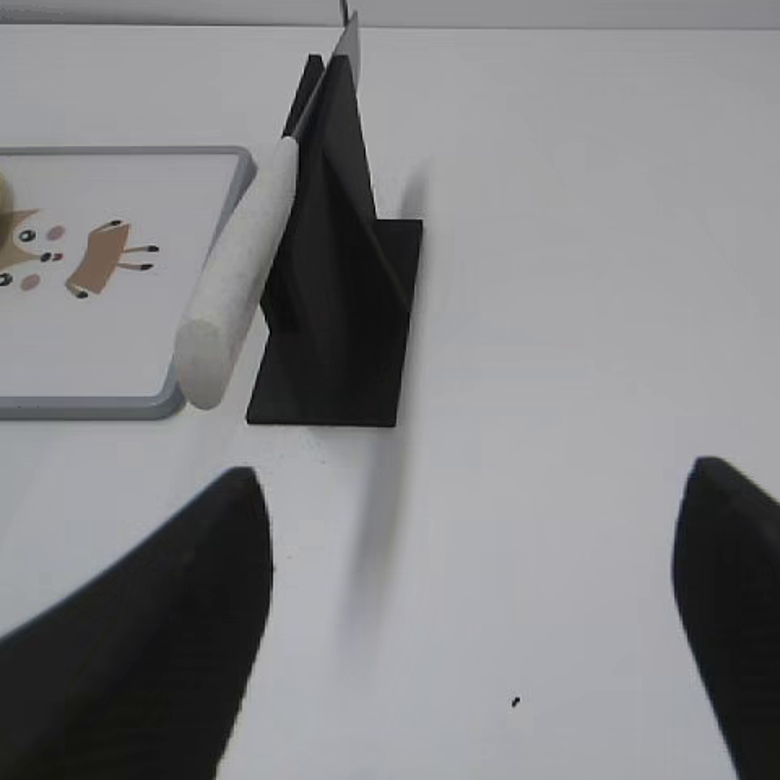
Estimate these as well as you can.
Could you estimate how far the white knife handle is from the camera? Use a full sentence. From where the picture was taken, the white knife handle is about 27 centimetres away.
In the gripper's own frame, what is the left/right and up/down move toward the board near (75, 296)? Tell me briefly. You'd move 23 centimetres left and 9 centimetres down.
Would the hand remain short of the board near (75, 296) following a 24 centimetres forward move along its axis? Yes.
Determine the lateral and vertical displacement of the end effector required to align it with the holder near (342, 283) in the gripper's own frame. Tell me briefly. Move the gripper 6 centimetres left and 6 centimetres down.
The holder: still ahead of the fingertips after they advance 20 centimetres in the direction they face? Yes.
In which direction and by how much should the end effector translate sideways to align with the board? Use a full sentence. Measured sideways from the fingers, the position of the board is 23 centimetres left.
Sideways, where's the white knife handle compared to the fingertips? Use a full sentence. Lining my fingers up with the white knife handle takes a sideways move of 8 centimetres left.
